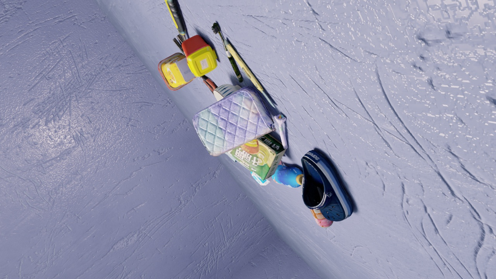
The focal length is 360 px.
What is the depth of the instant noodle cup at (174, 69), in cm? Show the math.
Opposite edges: (168, 56), (183, 86)
True span across the view: about 11.6 cm
Span in pixels = sqrt((183 - 168)^2 + (86 - 56)^2) = 34 px
Distance = focal length * true span / span in pixels = 360 * 11.6 / 34 = 122.8 cm
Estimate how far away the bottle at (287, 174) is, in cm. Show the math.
Opposite edges: (271, 176), (301, 181)
True span across the view: about 9.6 cm
Span in pixels = sqrt((301 - 271)^2 + (181 - 176)^2) = 30 px
Distance = focal length * true span / span in pixels = 360 * 9.6 / 30 = 115.2 cm
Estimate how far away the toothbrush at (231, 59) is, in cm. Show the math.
Opposite edges: (213, 23), (242, 81)
True span across the view: about 15.8 cm
Span in pixels = sqrt((242 - 213)^2 + (81 - 23)^2) = 65 px
Distance = focal length * true span / span in pixels = 360 * 15.8 / 65 = 87.5 cm
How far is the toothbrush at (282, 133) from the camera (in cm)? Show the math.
Opposite edges: (278, 114), (287, 148)
True span across the view: about 9.3 cm
Span in pixels = sqrt((287 - 278)^2 + (148 - 114)^2) = 35 px
Distance = focal length * true span / span in pixels = 360 * 9.3 / 35 = 95.7 cm
